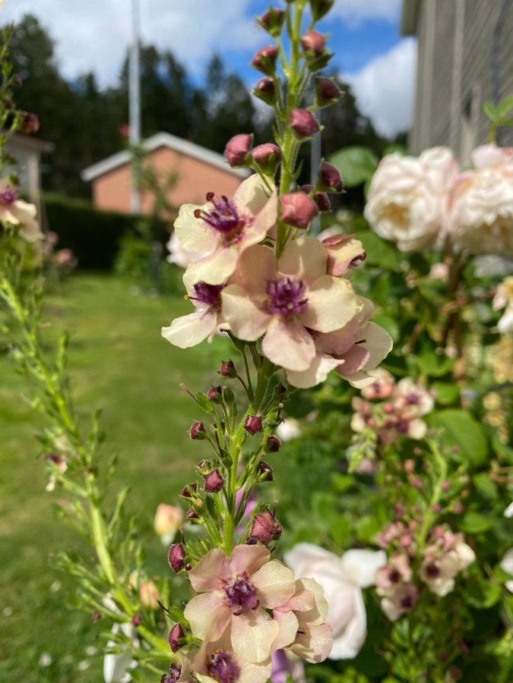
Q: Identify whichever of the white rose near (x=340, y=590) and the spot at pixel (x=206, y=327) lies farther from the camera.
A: white rose near (x=340, y=590)
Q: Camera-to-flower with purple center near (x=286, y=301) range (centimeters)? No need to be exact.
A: 24
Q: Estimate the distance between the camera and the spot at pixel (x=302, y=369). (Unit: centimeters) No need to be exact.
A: 23
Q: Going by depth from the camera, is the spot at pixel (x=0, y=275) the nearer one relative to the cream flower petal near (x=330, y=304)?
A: No
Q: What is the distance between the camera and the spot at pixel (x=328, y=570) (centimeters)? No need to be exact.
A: 39
